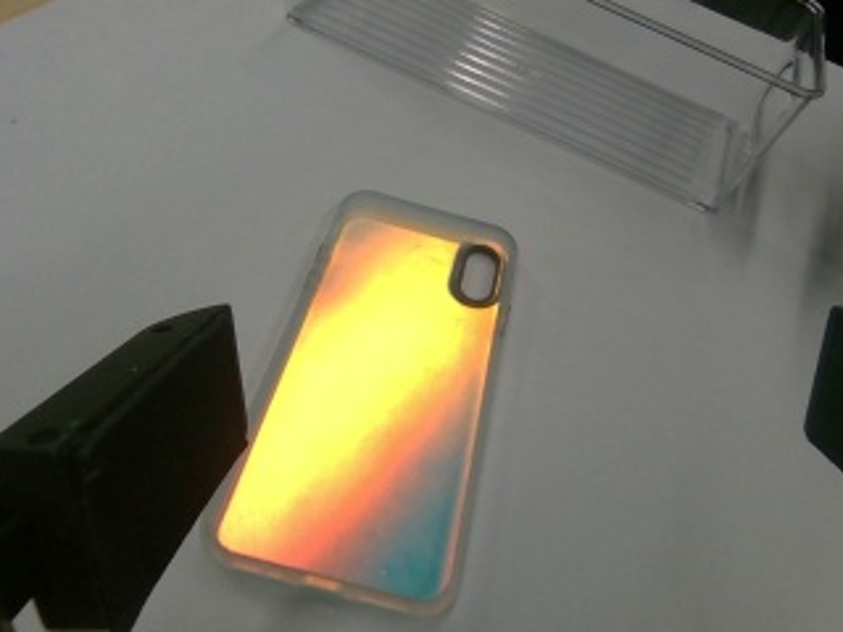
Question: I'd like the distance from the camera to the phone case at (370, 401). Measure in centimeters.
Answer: Approximately 19.4 cm.

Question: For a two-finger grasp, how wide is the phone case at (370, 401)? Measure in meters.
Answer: Approximately 0.075 m.

